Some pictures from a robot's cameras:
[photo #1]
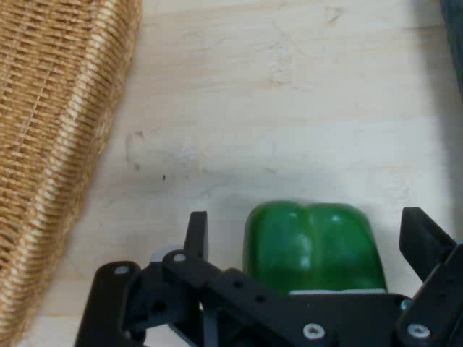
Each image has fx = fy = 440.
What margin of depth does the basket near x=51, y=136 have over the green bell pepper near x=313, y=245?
About 7.5 centimeters.
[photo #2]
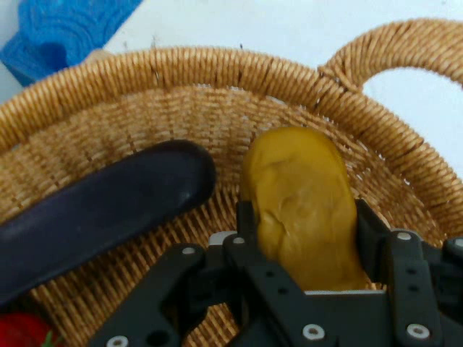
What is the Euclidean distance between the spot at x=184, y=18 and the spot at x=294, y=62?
About 14.9 centimeters.
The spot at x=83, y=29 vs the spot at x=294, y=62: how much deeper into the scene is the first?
About 17.9 centimeters.
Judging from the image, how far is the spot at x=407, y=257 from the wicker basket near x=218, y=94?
About 13.0 centimeters.
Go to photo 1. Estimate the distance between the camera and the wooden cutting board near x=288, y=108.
About 23.4 centimeters.
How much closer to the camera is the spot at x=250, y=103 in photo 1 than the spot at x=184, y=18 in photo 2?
8.4 centimeters.
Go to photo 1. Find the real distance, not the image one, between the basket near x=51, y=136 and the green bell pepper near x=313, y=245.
About 16.1 centimeters.
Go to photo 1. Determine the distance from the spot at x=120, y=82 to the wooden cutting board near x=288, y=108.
About 9.5 centimeters.
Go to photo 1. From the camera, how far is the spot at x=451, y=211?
About 21.5 centimeters.
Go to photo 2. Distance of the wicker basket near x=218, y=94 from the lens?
About 22.3 centimeters.
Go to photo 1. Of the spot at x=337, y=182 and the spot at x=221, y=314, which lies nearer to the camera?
The spot at x=221, y=314.
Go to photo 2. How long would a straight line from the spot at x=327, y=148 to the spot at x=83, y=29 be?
About 27.8 centimeters.
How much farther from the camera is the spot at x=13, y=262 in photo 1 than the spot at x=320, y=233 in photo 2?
5.7 centimeters.
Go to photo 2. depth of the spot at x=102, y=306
About 23.3 centimeters.
